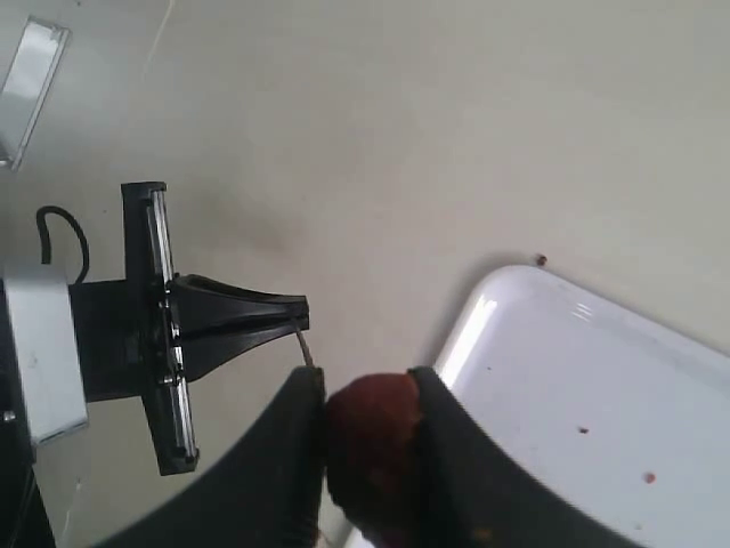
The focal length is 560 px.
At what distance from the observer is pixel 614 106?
1.009 feet

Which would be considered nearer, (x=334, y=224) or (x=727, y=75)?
(x=727, y=75)

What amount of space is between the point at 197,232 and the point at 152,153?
0.18m

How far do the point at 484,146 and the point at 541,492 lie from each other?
305mm

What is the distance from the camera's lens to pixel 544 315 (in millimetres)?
301

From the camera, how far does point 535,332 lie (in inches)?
11.90

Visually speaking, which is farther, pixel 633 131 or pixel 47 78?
pixel 47 78

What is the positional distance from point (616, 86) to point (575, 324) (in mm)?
133

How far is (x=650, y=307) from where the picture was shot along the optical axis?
26.9 cm

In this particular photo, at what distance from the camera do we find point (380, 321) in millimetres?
380

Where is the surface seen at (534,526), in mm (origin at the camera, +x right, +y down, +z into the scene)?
(20, 31, 65)

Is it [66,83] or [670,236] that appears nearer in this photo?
[670,236]

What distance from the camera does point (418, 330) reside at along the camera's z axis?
1.172ft

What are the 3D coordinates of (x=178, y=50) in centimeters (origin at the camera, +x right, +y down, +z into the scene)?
(-23.4, -25.4, 71.7)

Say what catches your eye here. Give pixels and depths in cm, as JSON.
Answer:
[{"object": "date", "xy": [371, 440], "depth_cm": 10.5}]

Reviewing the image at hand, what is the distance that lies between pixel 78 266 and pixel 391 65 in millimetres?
559

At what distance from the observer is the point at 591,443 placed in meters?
0.27

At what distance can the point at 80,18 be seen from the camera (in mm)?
1055
